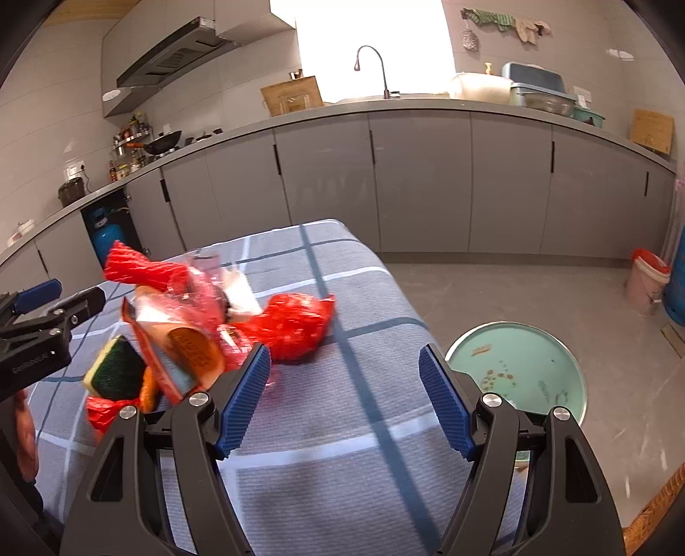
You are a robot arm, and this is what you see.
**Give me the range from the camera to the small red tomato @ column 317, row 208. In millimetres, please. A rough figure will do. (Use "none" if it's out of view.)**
none

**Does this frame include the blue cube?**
no

**Is the distance from the camera to the green basin @ column 518, row 368 greater than the distance to the surface at column 153, row 146? (Use "none" if it's out of view.)**
no

**Locate a crumpled red bag and estimate the distance from the camera (millimetres). (Use "none" if it's out of view.)**
column 295, row 325, 206 millimeters

